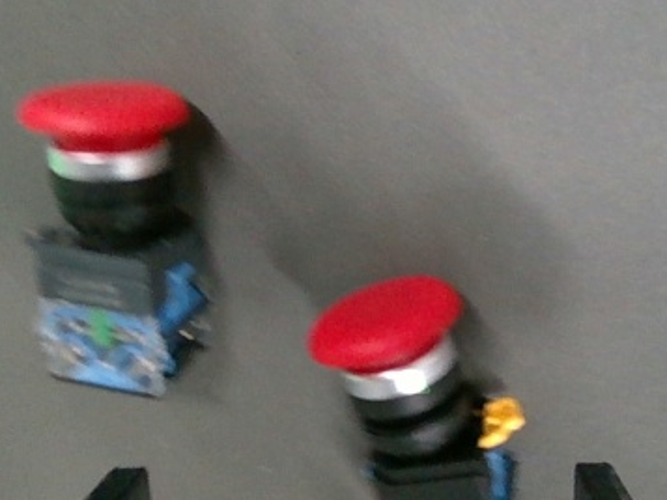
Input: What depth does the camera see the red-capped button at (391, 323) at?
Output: around 167mm
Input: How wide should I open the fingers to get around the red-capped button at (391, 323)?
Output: around 38mm
